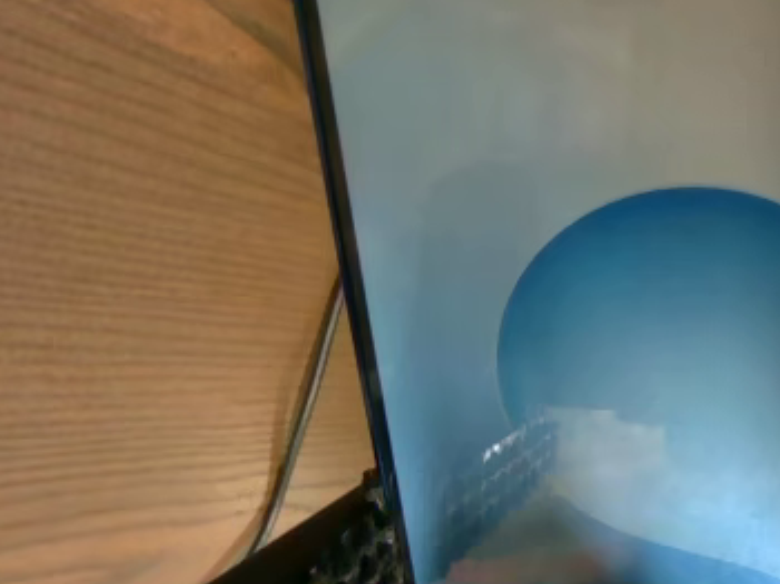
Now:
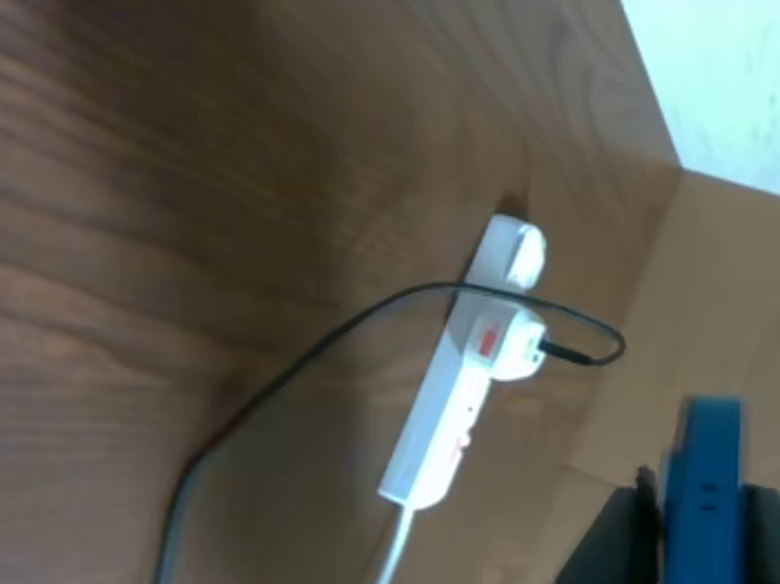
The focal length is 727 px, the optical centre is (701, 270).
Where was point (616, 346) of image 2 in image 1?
hidden
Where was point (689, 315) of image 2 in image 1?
out of view
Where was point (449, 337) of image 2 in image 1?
hidden
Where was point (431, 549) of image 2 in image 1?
hidden
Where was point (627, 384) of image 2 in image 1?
hidden
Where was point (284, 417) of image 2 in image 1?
hidden
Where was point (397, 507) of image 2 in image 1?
hidden
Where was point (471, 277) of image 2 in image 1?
hidden
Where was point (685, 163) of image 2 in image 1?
out of view
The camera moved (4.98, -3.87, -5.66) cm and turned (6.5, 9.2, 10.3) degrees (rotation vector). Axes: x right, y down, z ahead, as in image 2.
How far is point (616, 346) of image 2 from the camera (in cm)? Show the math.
Match in image 1: hidden, so can't triangulate
Estimated depth: about 91.1 cm
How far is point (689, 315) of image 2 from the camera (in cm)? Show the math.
Match in image 1: out of view, so can't triangulate
Estimated depth: about 90.9 cm
